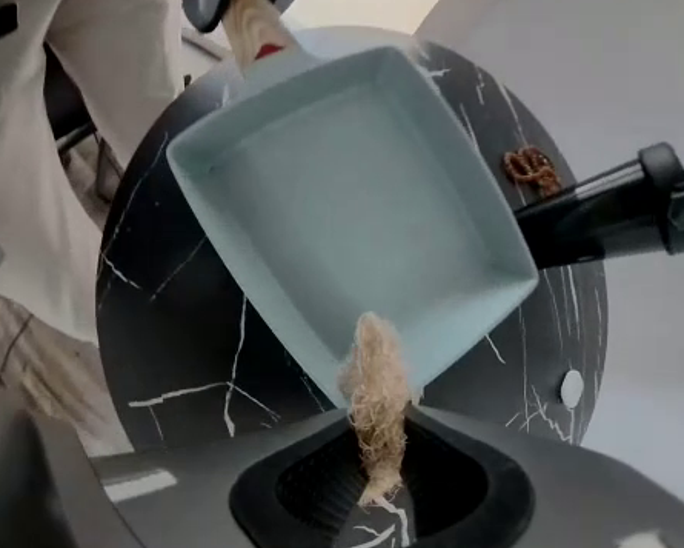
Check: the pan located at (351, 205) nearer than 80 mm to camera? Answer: No.
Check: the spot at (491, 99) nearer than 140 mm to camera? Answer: No.
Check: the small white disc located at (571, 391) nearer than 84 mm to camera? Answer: No.
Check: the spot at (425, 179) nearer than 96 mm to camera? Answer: No.
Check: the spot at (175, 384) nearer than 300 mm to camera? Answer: Yes.
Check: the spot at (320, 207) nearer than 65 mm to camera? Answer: No.
